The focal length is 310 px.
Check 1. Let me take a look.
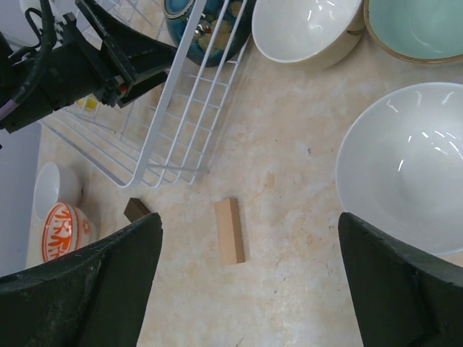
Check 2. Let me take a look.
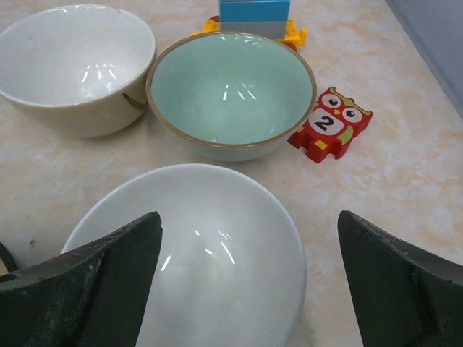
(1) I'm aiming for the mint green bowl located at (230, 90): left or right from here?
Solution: left
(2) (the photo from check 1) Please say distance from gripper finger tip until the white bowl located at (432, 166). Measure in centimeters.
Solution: 19.1
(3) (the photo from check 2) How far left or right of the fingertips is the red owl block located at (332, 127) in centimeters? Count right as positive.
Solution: 6.7
